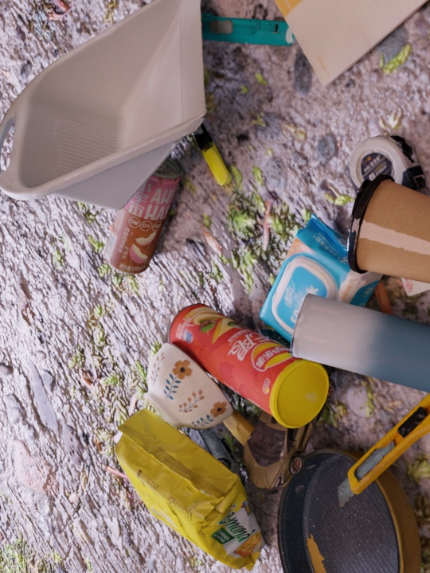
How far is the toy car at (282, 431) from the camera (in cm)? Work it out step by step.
Edges: (317, 363), (255, 486)
Real size across the line of sight ≈ 15.0 cm
Size in pixels = sqrt((317 - 255)^2 + (486 - 363)^2) = 138 px
Focal length ≈ 730 px
Distance from the camera = focal length * real size / size in pixels = 730 * 15.0 / 138 = 79.3 cm
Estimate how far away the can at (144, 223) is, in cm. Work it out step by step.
Edges: (168, 158), (126, 272)
Real size across the line of sight ≈ 14.9 cm
Size in pixels = sqrt((168 - 126)^2 + (272 - 158)^2) = 121 px
Distance from the camera = focal length * real size / size in pixels = 730 * 14.9 / 121 = 89.9 cm
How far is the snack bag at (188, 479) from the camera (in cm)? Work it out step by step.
Edges: (119, 436), (262, 547)
Real size across the line of sight ≈ 21.4 cm
Size in pixels = sqrt((262 - 119)^2 + (547 - 436)^2) = 181 px
Distance from the camera = focal length * real size / size in pixels = 730 * 21.4 / 181 = 86.3 cm
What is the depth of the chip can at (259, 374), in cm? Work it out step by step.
Edges: (170, 327), (323, 406)
Real size across the line of sight ≈ 18.8 cm
Size in pixels = sqrt((323 - 170)^2 + (406 - 327)^2) = 172 px
Distance from the camera = focal length * real size / size in pixels = 730 * 18.8 / 172 = 79.8 cm
